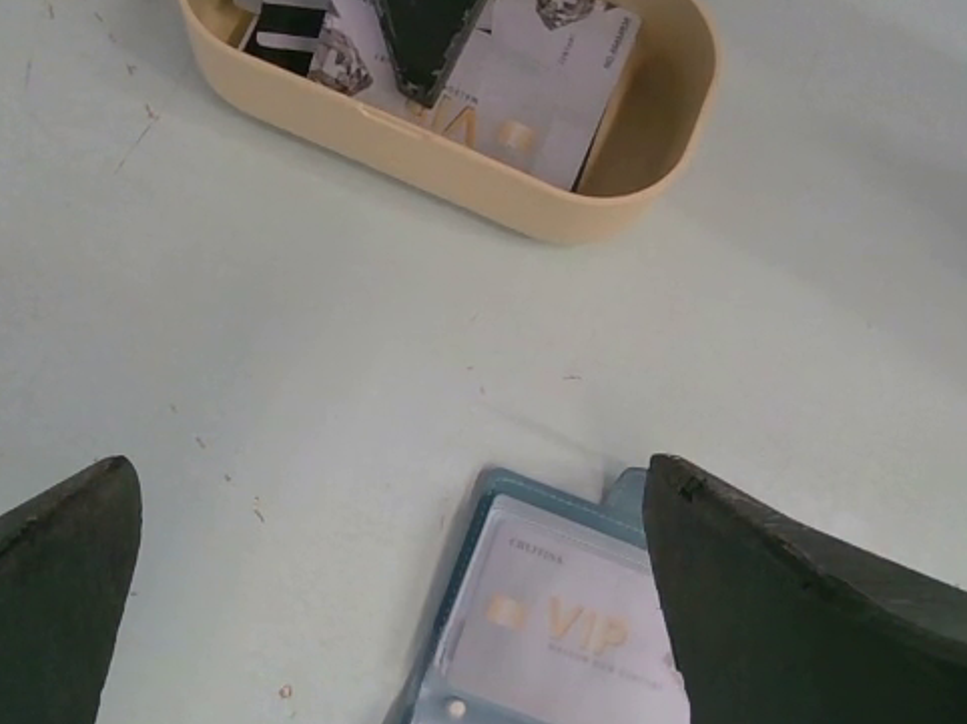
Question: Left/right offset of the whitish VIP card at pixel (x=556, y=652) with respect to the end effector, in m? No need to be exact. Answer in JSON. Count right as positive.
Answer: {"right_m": 0.05}

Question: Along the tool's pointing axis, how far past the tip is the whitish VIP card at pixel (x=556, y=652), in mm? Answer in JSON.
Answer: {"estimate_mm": 22}

